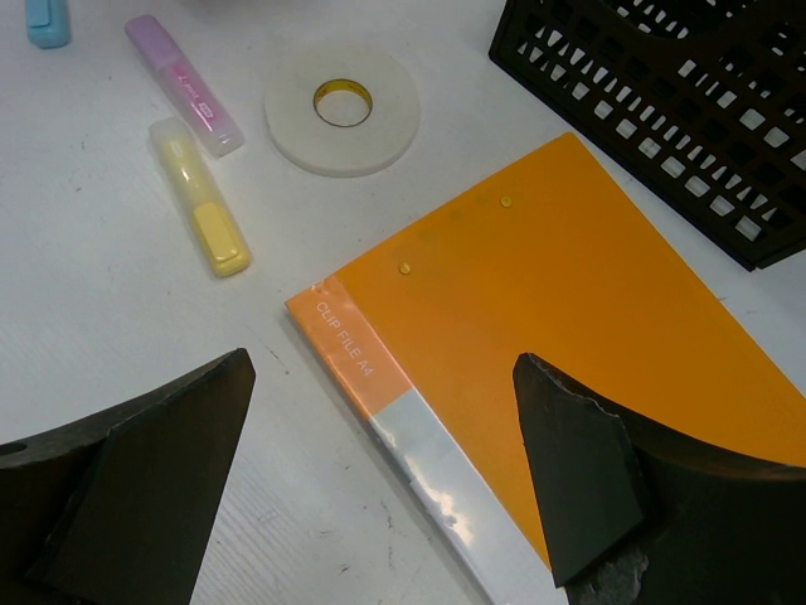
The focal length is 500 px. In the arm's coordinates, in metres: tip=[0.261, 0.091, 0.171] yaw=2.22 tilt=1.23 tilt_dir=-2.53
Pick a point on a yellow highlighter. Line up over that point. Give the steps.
Yellow highlighter: pixel (219, 236)
Where the gripper would land: (363, 419)
Gap right in the picture ≈ -0.093 m
Gap up in the picture ≈ 0.108 m
Picture right, in the arm's axes = (cos(yaw), sin(yaw)) = (cos(2.22), sin(2.22)) = (-0.605, 0.797)
Picture up, in the arm's axes = (-sin(yaw), cos(yaw)) = (-0.797, -0.605)
Move = gap right × picture right + gap up × picture up = -0.093 × (-0.605, 0.797) + 0.108 × (-0.797, -0.605) = (-0.030, -0.139) m
Target = tip + move = (0.261, 0.091) + (-0.030, -0.139) = (0.231, -0.048) m
Length of the move = √((-0.030)² + (-0.139)²) = 0.142 m
Lined up to begin with (within 0.02 m)? 0.142 ≥ 0.02, so no
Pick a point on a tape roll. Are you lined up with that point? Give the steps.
Tape roll: pixel (359, 150)
Where the gripper would land: (363, 419)
Gap right in the picture ≈ -0.010 m
Gap up in the picture ≈ 0.182 m
Picture right, in the arm's axes = (cos(yaw), sin(yaw)) = (cos(2.22), sin(2.22)) = (-0.605, 0.797)
Picture up, in the arm's axes = (-sin(yaw), cos(yaw)) = (-0.797, -0.605)
Move = gap right × picture right + gap up × picture up = -0.010 × (-0.605, 0.797) + 0.182 × (-0.797, -0.605) = (-0.139, -0.118) m
Target = tip + move = (0.261, 0.091) + (-0.139, -0.118) = (0.122, -0.027) m
Length of the move = √((-0.139)² + (-0.118)²) = 0.182 m
Lined up (within 0.02 m)? 0.182 ≥ 0.02, so no
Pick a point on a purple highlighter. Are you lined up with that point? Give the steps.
Purple highlighter: pixel (180, 81)
Where the gripper would land: (363, 419)
Gap right in the picture ≈ -0.133 m
Gap up in the picture ≈ 0.220 m
Picture right, in the arm's axes = (cos(yaw), sin(yaw)) = (cos(2.22), sin(2.22)) = (-0.605, 0.797)
Picture up, in the arm's axes = (-sin(yaw), cos(yaw)) = (-0.797, -0.605)
Move = gap right × picture right + gap up × picture up = -0.133 × (-0.605, 0.797) + 0.220 × (-0.797, -0.605) = (-0.095, -0.239) m
Target = tip + move = (0.261, 0.091) + (-0.095, -0.239) = (0.166, -0.148) m
Length of the move = √((-0.095)² + (-0.239)²) = 0.257 m
Lined up (within 0.02 m)? 0.257 ≥ 0.02, so no
